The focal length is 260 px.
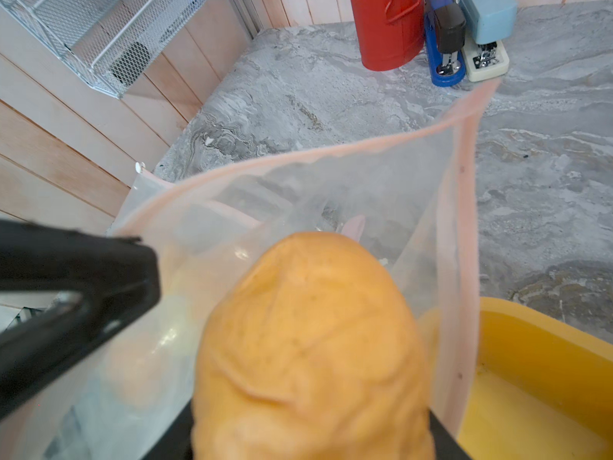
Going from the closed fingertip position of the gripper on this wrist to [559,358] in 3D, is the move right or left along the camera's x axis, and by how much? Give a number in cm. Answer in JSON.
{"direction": "right", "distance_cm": 14.3}

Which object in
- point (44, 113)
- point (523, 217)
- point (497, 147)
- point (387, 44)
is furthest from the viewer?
point (44, 113)

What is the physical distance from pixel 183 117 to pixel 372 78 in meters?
0.43

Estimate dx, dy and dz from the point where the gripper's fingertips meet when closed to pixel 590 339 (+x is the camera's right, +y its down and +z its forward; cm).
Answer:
(14.4, 0.2, 3.6)

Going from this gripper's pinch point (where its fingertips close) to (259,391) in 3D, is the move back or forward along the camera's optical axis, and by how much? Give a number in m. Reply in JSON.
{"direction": "back", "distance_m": 0.039}

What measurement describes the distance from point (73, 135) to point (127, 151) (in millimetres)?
87

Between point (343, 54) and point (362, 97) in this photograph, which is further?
point (343, 54)

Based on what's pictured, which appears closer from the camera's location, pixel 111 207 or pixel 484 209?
pixel 484 209

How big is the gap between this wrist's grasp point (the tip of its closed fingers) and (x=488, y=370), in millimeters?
177

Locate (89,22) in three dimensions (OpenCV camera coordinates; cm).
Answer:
(-32.2, -28.7, 37.5)

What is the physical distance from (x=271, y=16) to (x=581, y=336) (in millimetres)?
707

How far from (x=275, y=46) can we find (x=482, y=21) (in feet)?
1.34

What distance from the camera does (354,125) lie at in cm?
35.9

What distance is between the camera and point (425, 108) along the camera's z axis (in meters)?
0.33

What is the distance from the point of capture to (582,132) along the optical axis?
0.24 m

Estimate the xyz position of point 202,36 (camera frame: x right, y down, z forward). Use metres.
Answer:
(-0.228, -0.395, 0.557)

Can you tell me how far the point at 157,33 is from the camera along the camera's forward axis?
408 mm

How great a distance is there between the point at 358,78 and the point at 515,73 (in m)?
0.20

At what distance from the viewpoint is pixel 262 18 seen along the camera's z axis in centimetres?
59.6

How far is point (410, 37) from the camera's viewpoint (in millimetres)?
348

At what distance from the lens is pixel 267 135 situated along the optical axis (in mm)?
424

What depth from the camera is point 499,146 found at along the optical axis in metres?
0.27

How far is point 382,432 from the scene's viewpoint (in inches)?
2.42

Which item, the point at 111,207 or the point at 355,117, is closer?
the point at 355,117

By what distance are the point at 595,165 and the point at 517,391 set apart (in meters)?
0.20

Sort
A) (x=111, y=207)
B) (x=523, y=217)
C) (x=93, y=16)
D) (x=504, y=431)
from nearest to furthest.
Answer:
(x=504, y=431) → (x=523, y=217) → (x=93, y=16) → (x=111, y=207)

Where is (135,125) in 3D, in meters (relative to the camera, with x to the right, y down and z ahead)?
(-0.350, -0.201, 0.523)
